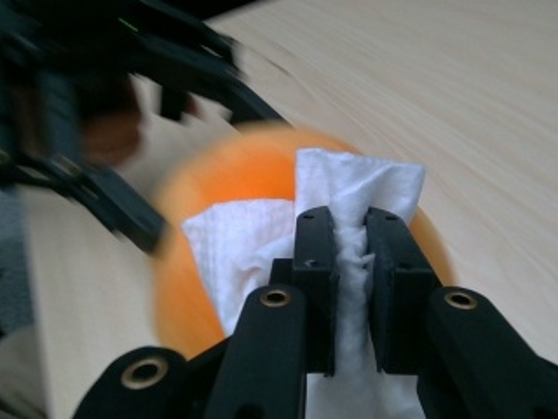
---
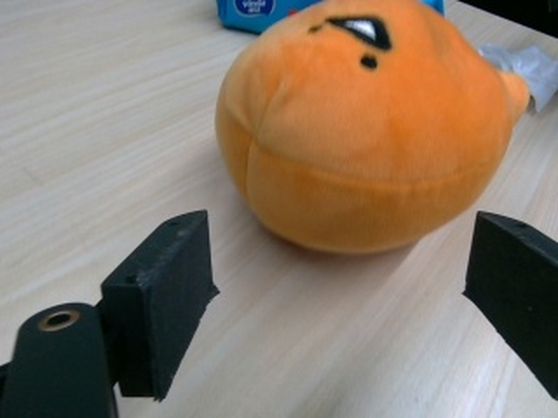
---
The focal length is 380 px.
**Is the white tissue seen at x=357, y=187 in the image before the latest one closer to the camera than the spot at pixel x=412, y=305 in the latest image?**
Yes.

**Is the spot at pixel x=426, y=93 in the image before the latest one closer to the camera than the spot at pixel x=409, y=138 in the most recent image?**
No.

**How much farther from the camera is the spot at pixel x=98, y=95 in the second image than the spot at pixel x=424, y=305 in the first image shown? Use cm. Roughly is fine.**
20 centimeters.

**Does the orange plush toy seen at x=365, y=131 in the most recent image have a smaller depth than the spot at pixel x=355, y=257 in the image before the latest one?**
No.

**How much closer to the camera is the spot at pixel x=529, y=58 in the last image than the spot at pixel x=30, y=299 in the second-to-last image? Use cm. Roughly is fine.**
81 centimeters.

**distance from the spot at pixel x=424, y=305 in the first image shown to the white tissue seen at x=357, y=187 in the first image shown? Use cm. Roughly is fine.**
~5 centimeters.

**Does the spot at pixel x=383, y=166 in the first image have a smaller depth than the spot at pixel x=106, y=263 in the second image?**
Yes.

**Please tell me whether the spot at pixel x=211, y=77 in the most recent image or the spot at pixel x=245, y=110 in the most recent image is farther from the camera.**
The spot at pixel x=211, y=77 in the most recent image.

